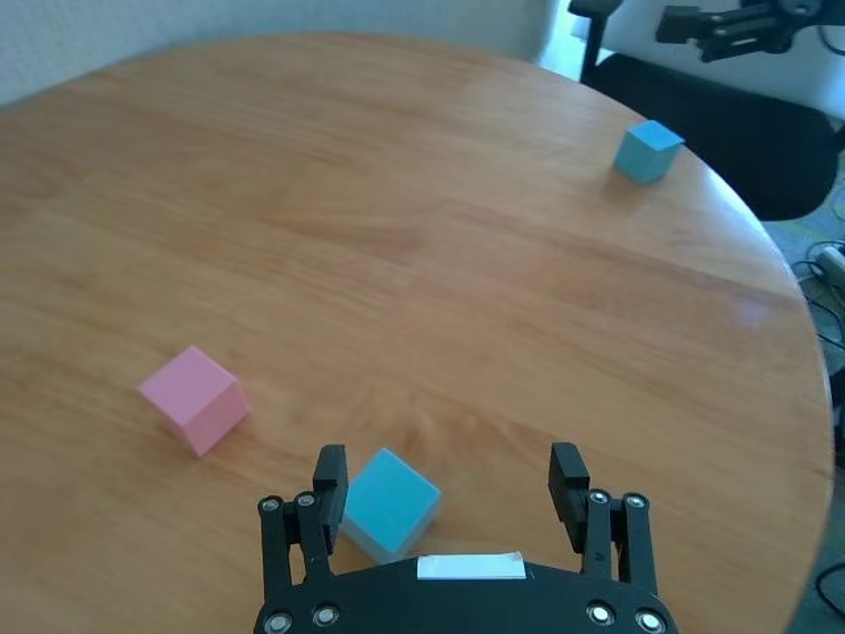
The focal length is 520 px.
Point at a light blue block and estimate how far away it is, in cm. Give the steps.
Pixel: (388, 502)
Edges: (358, 546), (415, 470)
Apparent size = √((415 - 358)² + (546 - 470)²) = 95 px
Real size ≈ 3.8 cm
Distance = focal length · real size / apparent size = 520 · 3.8 / 95 = 20.8 cm
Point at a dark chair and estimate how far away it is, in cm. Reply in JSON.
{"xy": [741, 131], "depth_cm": 107.9}
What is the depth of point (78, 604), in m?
0.197
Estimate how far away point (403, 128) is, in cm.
41.4
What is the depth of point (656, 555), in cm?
22.1
